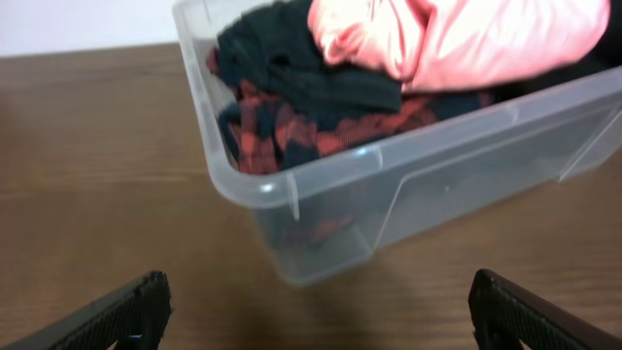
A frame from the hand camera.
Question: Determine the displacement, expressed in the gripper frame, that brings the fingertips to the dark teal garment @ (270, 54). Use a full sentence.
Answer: Expressed in the hand's own frame, the displacement to the dark teal garment @ (270, 54) is 30 mm to the left, 51 mm up and 169 mm forward.

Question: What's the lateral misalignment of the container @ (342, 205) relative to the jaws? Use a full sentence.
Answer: Laterally, the container lies away from the gripper tips by 17 mm to the right.

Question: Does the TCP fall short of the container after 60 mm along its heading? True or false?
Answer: true

